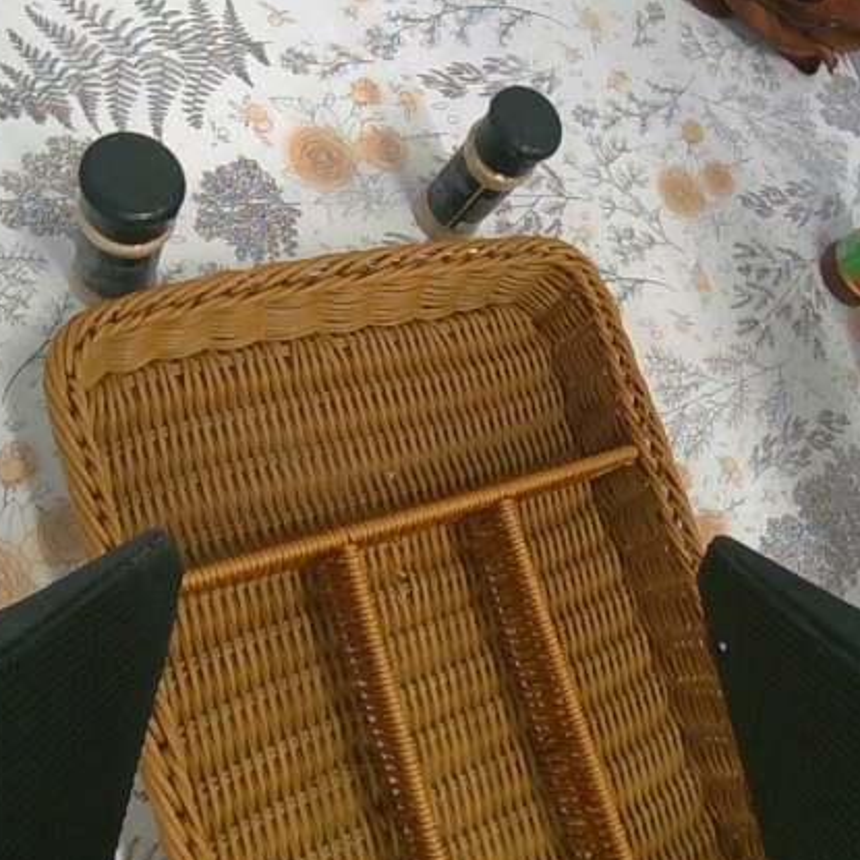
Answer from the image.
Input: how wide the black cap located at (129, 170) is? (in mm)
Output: The breadth of the black cap located at (129, 170) is about 39 mm.
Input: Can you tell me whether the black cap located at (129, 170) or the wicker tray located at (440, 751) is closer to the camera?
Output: When the black cap located at (129, 170) and the wicker tray located at (440, 751) are compared by distance to the camera, the closer is the black cap.
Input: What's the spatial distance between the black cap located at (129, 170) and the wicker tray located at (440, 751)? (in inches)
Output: In the real scene, the black cap located at (129, 170) and the wicker tray located at (440, 751) are separated by 12.0 in, point to point.
